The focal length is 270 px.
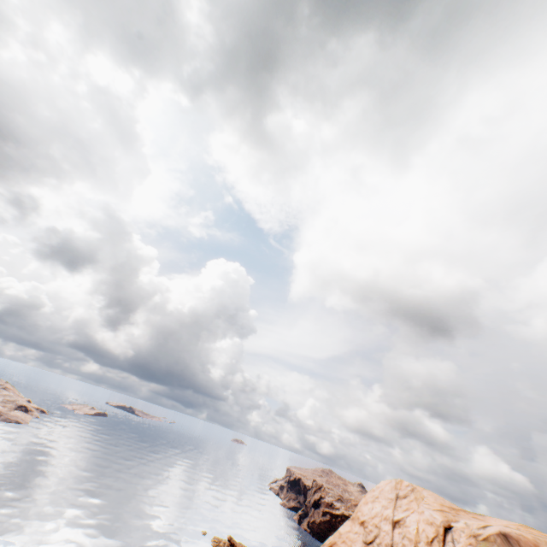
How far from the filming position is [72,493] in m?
70.5

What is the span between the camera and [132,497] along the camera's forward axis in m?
79.3

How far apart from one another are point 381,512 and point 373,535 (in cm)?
366

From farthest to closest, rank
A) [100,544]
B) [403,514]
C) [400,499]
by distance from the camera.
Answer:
[100,544] > [400,499] > [403,514]

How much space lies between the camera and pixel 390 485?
5216 cm

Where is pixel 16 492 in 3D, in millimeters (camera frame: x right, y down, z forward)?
(-58779, 50173, 62594)

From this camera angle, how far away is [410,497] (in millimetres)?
47219

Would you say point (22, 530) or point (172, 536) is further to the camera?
point (172, 536)

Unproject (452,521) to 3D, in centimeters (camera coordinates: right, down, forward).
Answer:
(2345, 3251, 3581)

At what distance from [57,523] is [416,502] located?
70446 mm

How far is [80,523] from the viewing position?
59.0m

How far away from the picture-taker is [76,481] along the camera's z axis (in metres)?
78.1

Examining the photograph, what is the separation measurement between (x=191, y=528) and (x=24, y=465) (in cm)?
5074

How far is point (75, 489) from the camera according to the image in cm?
7331

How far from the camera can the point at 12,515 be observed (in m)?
54.2

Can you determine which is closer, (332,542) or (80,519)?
(332,542)

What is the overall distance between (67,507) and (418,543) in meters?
74.5

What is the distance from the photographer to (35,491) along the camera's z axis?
6600cm

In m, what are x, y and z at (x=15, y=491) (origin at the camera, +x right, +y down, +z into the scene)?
(-59.51, 50.23, 63.16)

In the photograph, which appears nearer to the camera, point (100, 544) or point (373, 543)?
point (373, 543)

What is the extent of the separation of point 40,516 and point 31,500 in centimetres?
771

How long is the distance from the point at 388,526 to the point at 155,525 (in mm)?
57745

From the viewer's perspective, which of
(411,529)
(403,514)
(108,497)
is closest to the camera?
(411,529)
